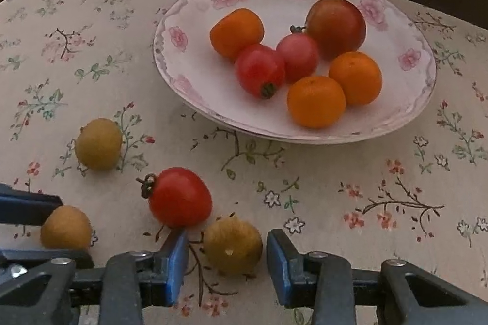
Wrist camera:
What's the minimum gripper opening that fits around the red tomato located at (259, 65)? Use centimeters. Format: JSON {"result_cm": 3.2}
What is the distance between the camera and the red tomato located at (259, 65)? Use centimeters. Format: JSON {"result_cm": 20.3}
